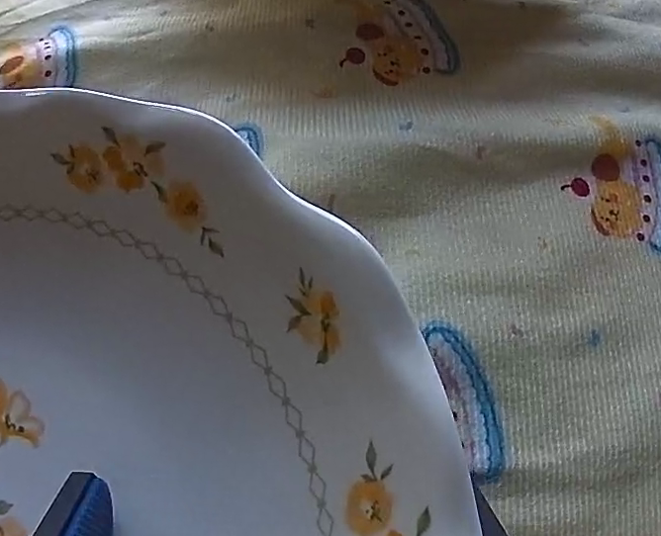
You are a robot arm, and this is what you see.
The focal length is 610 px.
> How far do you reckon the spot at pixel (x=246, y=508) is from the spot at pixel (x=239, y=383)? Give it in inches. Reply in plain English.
Close to 0.9 inches.
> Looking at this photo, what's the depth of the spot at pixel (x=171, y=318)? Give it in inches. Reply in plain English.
I'd say 4.8 inches.
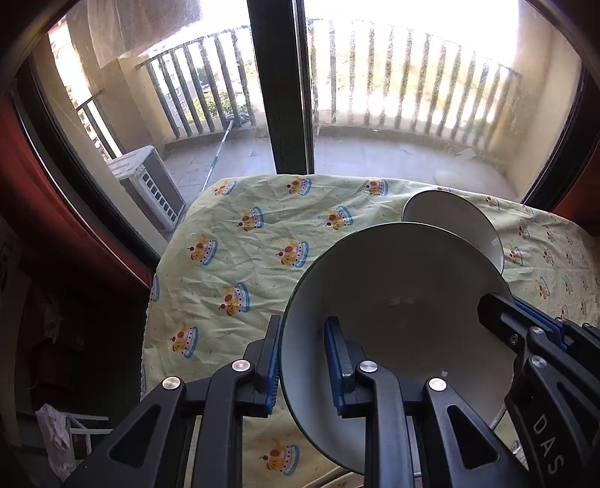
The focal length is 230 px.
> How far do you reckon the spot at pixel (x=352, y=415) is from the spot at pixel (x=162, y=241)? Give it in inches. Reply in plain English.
Close to 53.0 inches.
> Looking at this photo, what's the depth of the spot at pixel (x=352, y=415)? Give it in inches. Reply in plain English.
I'd say 2.5 inches.
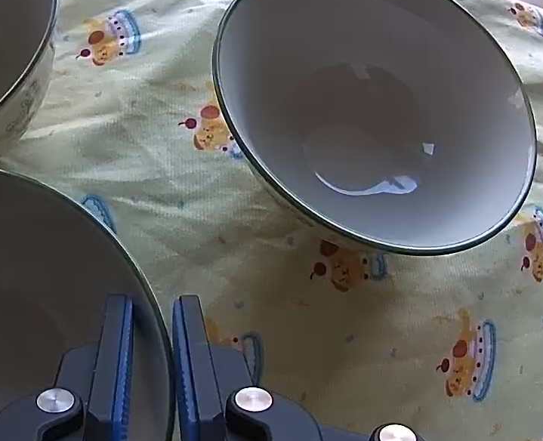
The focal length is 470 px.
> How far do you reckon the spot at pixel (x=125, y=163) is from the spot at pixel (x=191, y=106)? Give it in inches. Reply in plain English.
Close to 1.7 inches.
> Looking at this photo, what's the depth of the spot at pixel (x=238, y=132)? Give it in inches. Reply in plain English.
I'd say 5.3 inches.
